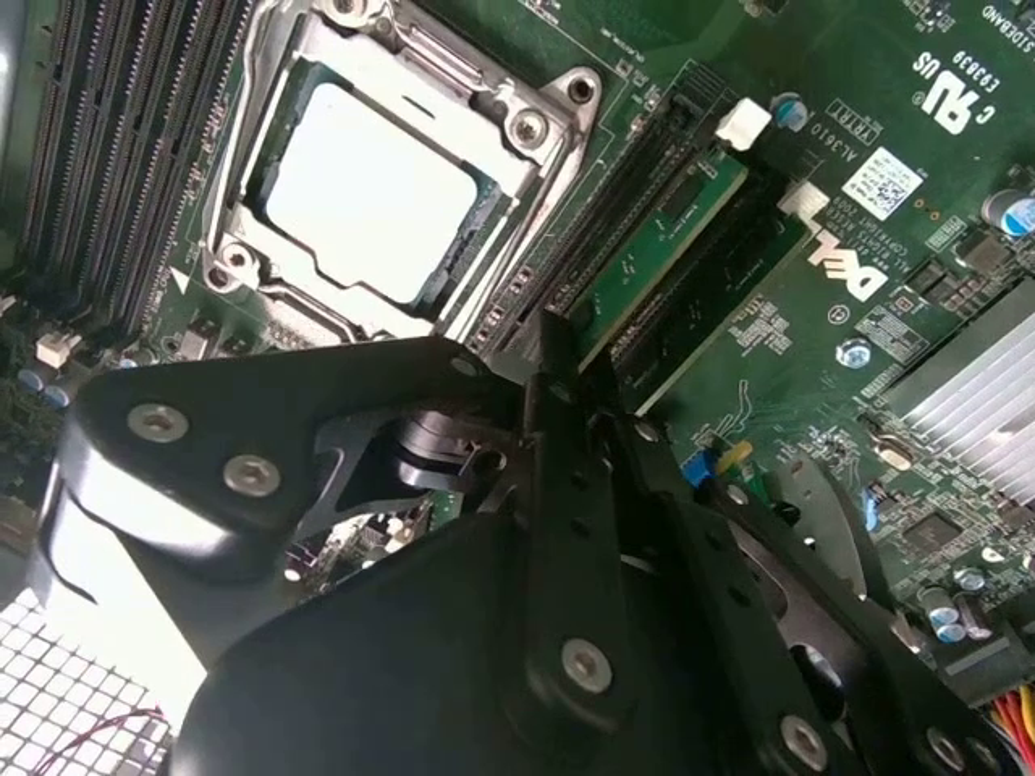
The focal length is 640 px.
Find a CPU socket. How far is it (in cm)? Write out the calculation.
Position in the image: (393, 173)
Endpoints: (231, 132), (539, 229)
Apparent size = sqrt((539 - 231)^2 + (229 - 132)^2) = 323 px
Actual size: about 7.8 cm
Depth = focal length * actual size / apparent size = 640 * 7.8 / 323 = 15.5 cm
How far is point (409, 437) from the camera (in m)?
0.112
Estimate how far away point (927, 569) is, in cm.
19.3
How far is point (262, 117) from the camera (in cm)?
15.0
